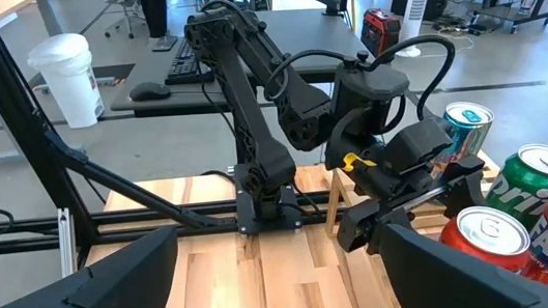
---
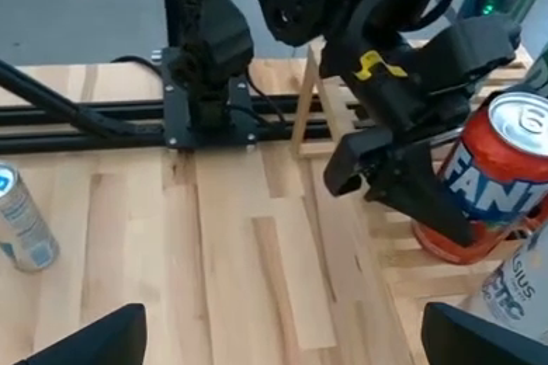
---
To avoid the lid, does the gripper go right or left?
Left
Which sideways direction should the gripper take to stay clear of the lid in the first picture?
Left
